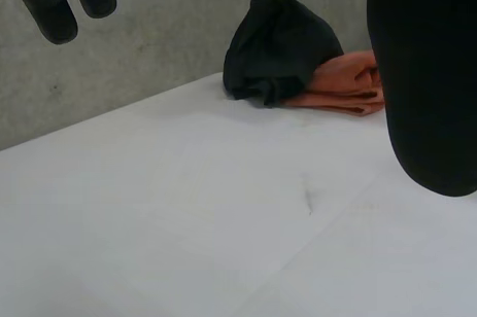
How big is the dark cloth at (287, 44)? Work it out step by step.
Physical size: about 19.0 cm
Edges: (263, 102), (304, 6)
Apparent size = sqrt((304 - 263)^2 + (102 - 6)^2) = 104 px
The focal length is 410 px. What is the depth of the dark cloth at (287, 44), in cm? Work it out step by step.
Depth = focal length * physical size / apparent size = 410 * 19.0 / 104 = 74.9 cm
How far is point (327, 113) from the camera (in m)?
0.653
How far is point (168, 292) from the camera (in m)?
0.321
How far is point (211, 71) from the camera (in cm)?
101.4
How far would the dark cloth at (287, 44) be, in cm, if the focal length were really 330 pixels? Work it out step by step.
Depth = focal length * physical size / apparent size = 330 * 19.0 / 104 = 60.3 cm
